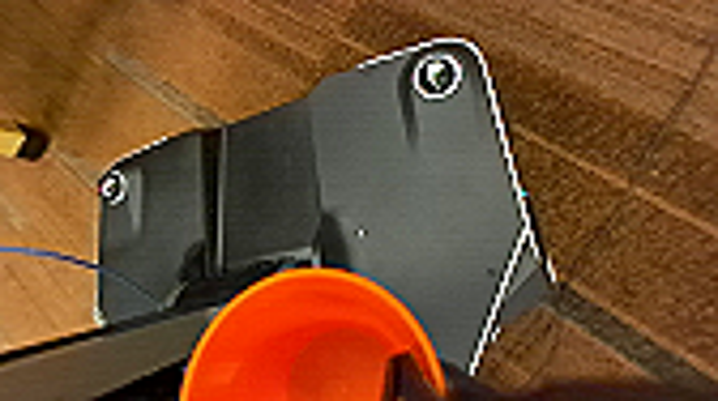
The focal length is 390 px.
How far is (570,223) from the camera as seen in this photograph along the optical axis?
0.63m

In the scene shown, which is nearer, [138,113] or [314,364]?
[314,364]

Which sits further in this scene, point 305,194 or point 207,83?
point 207,83

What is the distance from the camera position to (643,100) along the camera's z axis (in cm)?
61.5

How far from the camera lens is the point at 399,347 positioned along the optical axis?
152 mm

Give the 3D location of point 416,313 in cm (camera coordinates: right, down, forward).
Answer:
(6.3, 12.2, 41.5)

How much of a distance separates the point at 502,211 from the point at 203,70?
2.700 feet

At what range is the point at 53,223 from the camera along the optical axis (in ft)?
3.60

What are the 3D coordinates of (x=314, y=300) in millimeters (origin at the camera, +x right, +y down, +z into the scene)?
(-18, 40, 154)

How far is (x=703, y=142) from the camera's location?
22.97 inches

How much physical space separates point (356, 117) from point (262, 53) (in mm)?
503

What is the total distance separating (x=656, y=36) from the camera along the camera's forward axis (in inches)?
24.30

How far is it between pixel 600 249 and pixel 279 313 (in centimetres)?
62.4

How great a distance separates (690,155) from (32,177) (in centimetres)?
157.9

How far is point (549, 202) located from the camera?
25.48 inches

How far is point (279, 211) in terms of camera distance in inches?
20.64

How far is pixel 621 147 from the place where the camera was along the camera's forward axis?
2.030 feet

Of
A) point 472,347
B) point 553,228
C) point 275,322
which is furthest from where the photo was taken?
point 553,228

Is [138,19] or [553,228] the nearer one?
[553,228]

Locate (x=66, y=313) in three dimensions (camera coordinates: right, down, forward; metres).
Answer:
(-0.801, 0.312, 1.058)

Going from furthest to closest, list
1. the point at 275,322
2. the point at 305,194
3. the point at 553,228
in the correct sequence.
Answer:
the point at 553,228
the point at 305,194
the point at 275,322

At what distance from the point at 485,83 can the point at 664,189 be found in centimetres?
38.5

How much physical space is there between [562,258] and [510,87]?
1.008ft
